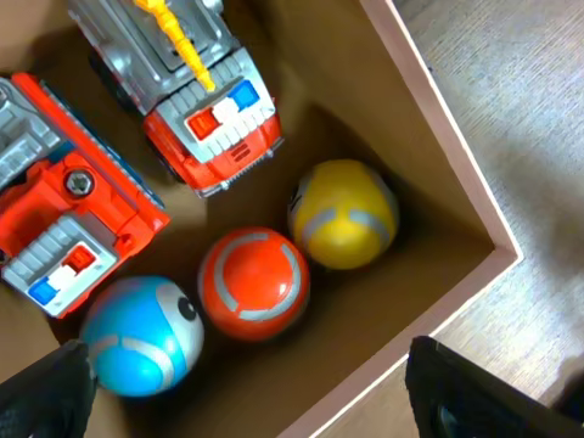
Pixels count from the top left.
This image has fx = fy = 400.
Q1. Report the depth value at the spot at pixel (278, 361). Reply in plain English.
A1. About 0.193 m from the camera.

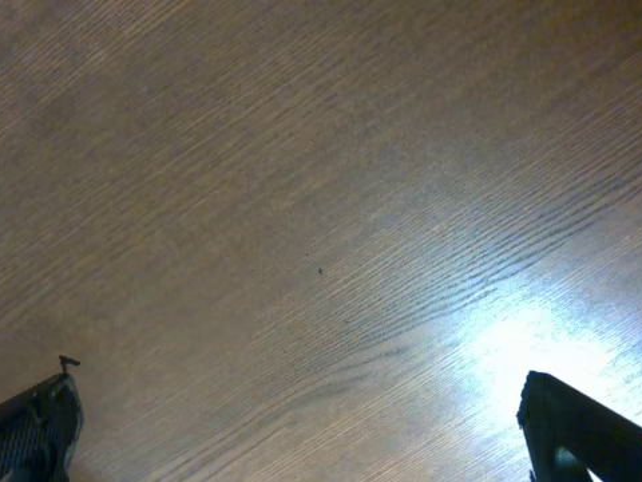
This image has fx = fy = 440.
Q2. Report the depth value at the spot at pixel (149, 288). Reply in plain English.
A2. About 0.285 m from the camera.

